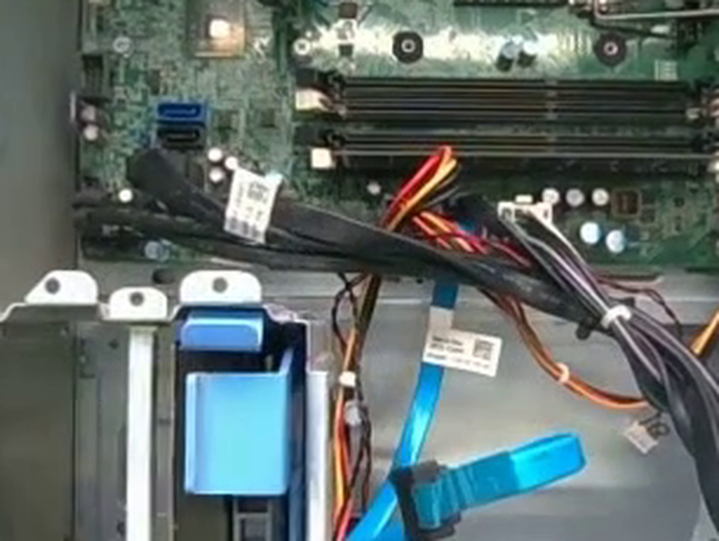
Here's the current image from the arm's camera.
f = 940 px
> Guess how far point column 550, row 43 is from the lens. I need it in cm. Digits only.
34.6
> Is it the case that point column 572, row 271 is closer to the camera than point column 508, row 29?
Yep.
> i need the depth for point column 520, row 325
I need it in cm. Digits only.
31.6
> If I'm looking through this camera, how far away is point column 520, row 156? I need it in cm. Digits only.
32.5
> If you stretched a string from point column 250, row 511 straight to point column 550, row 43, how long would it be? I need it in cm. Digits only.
21.9
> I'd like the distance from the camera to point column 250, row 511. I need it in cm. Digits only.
20.6
